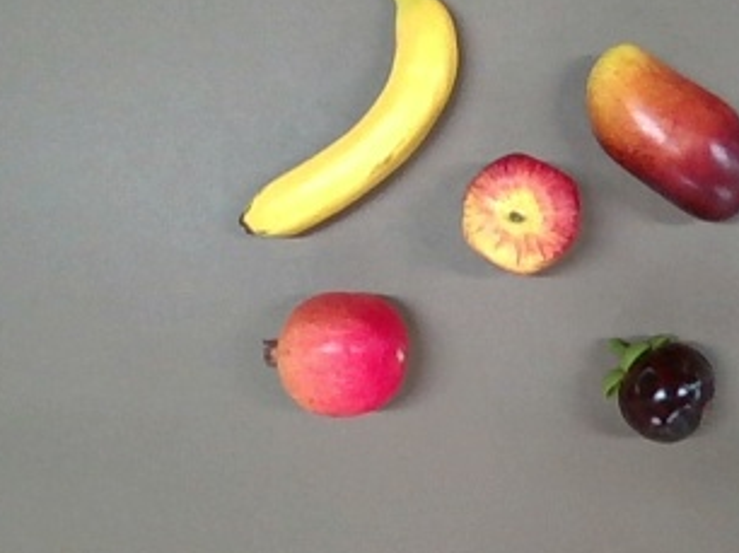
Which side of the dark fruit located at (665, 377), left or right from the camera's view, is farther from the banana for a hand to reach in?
Right.
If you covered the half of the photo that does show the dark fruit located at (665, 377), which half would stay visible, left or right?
Left.
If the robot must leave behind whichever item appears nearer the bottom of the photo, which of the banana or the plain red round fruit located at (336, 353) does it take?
The banana.
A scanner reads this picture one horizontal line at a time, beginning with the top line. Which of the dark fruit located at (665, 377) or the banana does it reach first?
The banana.
